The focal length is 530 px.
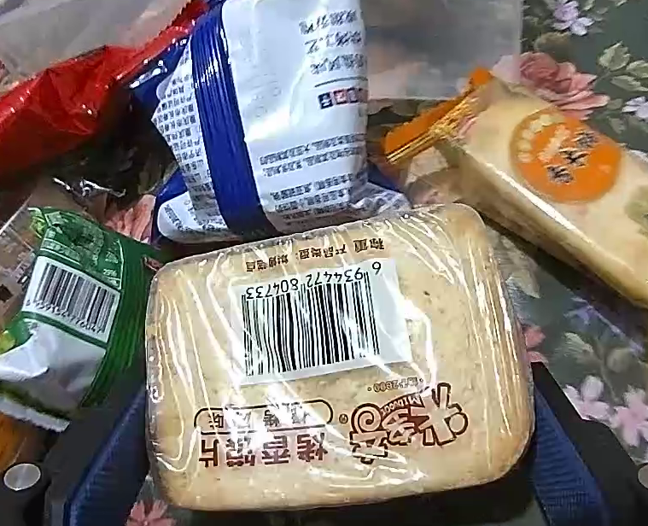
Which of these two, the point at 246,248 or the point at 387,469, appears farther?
the point at 246,248

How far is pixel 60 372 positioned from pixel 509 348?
9.9 cm

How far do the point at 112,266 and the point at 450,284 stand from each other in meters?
0.089

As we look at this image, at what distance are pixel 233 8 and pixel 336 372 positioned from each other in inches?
3.97

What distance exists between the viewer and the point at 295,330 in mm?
99

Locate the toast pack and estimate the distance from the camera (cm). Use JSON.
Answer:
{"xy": [342, 363], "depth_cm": 9.5}

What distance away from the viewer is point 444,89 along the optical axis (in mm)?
184

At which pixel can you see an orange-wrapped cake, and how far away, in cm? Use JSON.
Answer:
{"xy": [590, 209], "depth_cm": 11.9}

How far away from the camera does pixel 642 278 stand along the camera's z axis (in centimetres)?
10.8

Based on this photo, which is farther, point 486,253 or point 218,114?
point 218,114

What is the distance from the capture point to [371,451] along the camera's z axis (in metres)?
0.089

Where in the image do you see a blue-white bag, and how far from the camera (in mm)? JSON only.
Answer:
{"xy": [274, 115], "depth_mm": 128}

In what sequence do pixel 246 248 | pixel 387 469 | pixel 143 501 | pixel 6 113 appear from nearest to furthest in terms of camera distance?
pixel 387 469, pixel 246 248, pixel 143 501, pixel 6 113

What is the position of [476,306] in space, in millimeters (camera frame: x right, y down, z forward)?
(28, 8, 94)

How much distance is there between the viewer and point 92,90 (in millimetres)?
165

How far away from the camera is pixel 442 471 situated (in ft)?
0.281

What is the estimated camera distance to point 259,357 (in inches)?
3.88

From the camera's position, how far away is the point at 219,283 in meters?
0.107

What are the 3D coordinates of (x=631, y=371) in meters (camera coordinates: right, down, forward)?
(0.079, 0.029, 0.118)

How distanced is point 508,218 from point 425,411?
0.223 feet
